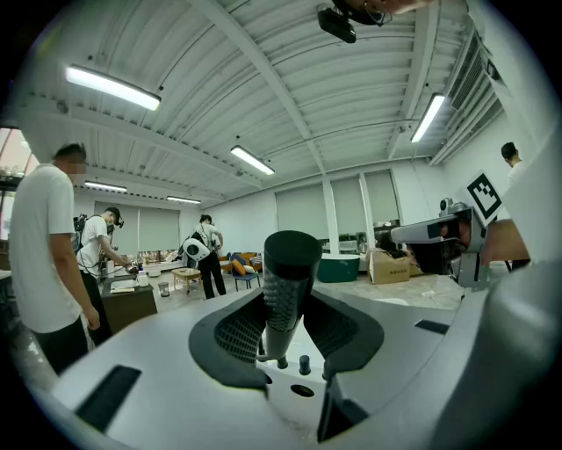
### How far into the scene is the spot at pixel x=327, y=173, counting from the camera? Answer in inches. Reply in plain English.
From the lens, the spot at pixel x=327, y=173 is about 134.5 inches away.

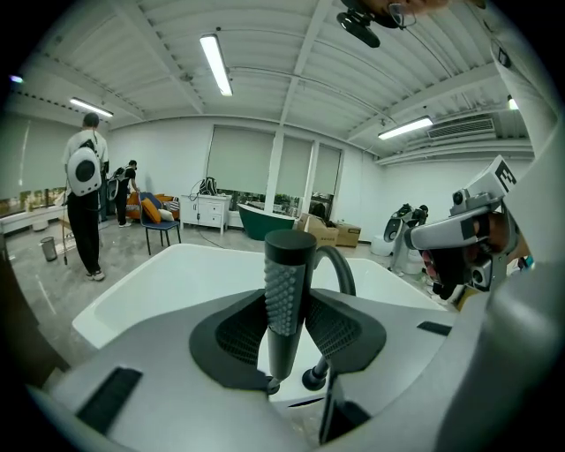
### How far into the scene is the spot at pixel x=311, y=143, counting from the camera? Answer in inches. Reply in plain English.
From the lens, the spot at pixel x=311, y=143 is about 123.0 inches away.

